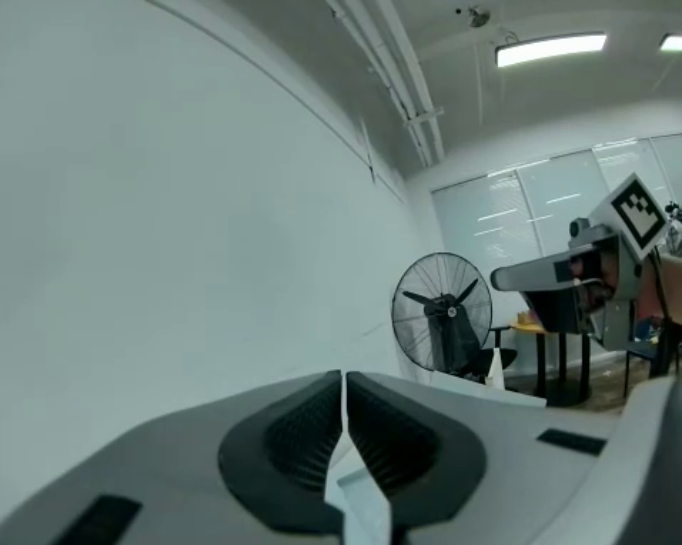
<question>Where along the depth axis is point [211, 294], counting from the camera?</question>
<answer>around 41.8 centimetres</answer>
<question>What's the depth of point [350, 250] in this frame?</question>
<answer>around 98.3 centimetres</answer>
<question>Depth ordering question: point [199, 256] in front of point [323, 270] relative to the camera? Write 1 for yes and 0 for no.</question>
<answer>1</answer>
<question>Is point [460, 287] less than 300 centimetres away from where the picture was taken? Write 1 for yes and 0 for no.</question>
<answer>1</answer>
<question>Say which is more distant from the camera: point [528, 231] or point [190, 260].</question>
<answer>point [528, 231]</answer>
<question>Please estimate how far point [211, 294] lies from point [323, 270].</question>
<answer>around 41.7 centimetres</answer>
